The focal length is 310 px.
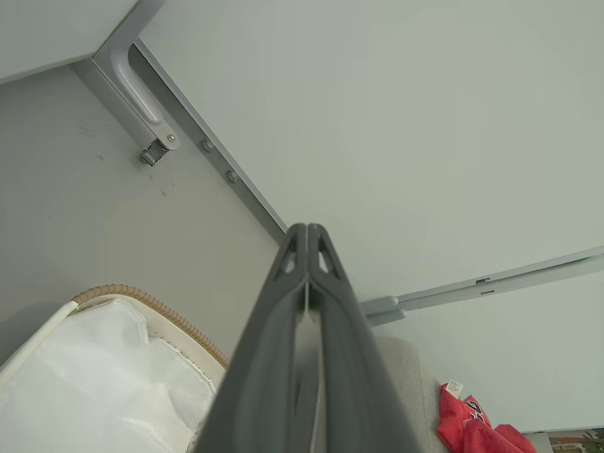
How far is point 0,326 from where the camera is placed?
36.0 cm

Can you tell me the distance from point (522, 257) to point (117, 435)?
905 millimetres

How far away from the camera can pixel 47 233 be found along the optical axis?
1.423ft

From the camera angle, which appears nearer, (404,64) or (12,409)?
(12,409)

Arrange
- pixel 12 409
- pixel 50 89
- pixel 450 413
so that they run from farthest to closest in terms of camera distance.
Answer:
pixel 450 413 → pixel 50 89 → pixel 12 409

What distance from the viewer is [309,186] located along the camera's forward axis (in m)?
0.750

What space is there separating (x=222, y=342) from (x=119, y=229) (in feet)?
0.992

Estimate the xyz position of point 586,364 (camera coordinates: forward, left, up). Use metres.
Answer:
(0.975, -0.924, -0.450)

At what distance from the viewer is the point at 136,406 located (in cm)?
42.3

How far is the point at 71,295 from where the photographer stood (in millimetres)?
437

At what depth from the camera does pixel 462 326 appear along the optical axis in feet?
3.197

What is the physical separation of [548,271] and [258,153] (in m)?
0.804

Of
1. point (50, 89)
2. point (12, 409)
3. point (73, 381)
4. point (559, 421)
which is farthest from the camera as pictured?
point (559, 421)

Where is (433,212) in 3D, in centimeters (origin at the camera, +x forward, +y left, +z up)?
(73.6, -31.4, 3.3)

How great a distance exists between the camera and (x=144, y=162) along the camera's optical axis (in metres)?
0.614

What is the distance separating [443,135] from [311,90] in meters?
0.283

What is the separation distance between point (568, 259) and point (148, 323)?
94.0 cm

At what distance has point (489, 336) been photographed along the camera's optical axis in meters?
0.979

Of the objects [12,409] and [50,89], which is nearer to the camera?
[12,409]

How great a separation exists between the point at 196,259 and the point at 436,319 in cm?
76.0

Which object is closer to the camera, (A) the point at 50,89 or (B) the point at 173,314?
(B) the point at 173,314

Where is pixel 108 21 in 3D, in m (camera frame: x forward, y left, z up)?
(0.429, 0.288, 0.306)

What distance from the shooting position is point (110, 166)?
0.550 m
